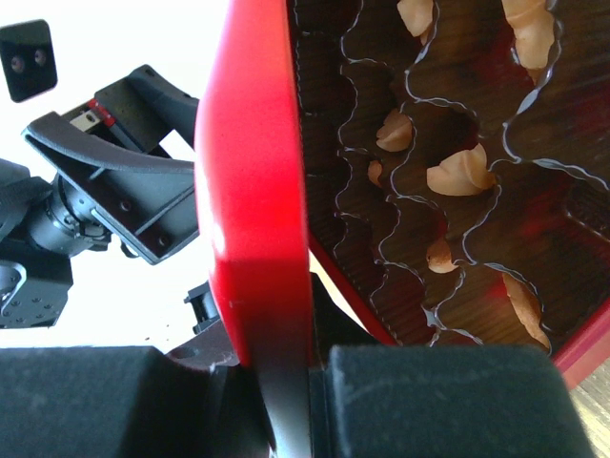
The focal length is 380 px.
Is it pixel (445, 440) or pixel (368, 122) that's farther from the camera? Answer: pixel (368, 122)
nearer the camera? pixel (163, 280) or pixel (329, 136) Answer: pixel (329, 136)
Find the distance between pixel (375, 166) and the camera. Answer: 21.5 cm
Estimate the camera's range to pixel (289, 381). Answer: 7.1 cm
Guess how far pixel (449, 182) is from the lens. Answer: 17.3 cm
